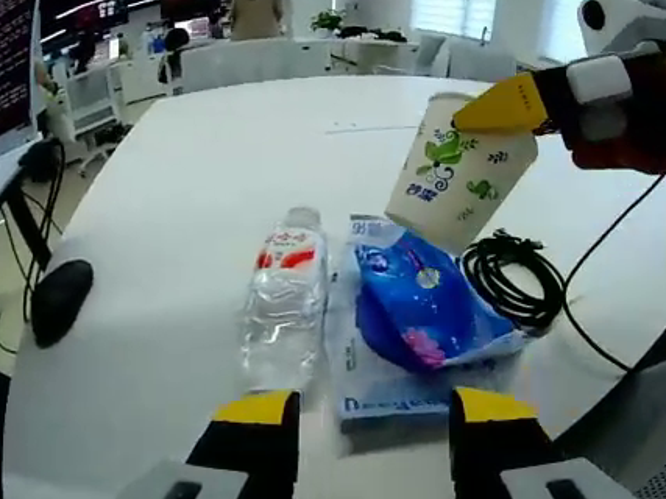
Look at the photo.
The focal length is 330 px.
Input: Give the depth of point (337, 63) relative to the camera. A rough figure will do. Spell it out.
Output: Three hundred sixty-four centimetres.
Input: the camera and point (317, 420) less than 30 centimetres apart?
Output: Yes.
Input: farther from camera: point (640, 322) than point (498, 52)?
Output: No.
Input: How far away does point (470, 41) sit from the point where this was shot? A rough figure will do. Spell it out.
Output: Two hundred eighty-four centimetres.
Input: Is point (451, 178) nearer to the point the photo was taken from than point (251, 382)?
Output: Yes.
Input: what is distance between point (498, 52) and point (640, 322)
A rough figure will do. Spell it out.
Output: One hundred seventy-seven centimetres.
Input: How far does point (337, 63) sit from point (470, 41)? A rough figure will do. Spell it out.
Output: One hundred sixty-three centimetres.
